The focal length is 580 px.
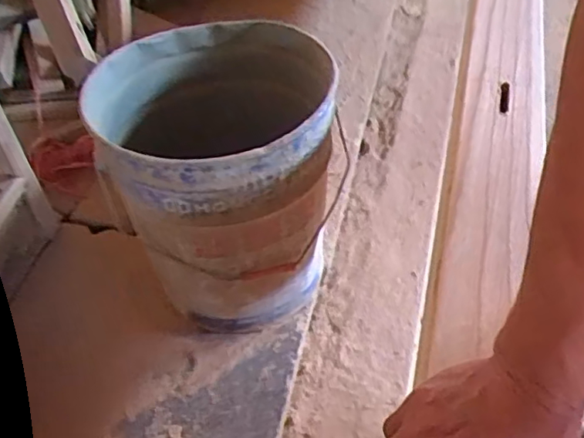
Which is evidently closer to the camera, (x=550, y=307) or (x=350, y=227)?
(x=550, y=307)

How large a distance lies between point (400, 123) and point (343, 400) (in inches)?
25.30

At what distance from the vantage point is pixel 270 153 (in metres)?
0.621

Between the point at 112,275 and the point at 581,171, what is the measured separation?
86.9 centimetres

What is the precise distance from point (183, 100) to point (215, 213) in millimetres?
243

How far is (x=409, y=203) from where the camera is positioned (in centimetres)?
114.7

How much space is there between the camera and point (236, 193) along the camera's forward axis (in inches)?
25.36

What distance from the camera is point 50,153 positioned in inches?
41.64

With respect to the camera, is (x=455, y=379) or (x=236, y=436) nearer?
(x=455, y=379)

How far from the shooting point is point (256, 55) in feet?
2.641

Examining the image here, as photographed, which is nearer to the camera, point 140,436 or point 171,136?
point 140,436

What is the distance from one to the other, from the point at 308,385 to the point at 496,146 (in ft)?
1.607

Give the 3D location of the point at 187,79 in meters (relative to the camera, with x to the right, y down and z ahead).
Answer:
(-0.147, -0.198, 0.823)

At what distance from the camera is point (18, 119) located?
1.193 m

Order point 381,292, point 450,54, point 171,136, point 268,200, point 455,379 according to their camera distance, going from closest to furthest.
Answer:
point 455,379 < point 268,200 < point 171,136 < point 381,292 < point 450,54

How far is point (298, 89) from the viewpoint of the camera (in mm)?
837

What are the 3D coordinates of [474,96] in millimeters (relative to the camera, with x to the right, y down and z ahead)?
(195, -131, 620)

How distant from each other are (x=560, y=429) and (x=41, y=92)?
1158 mm

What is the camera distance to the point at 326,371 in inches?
35.77

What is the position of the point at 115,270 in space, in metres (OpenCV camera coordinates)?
(-0.309, 0.090, 1.018)

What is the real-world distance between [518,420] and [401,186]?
846 mm

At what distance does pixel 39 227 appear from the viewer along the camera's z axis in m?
0.992

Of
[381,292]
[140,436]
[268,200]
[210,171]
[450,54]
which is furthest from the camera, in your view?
[450,54]
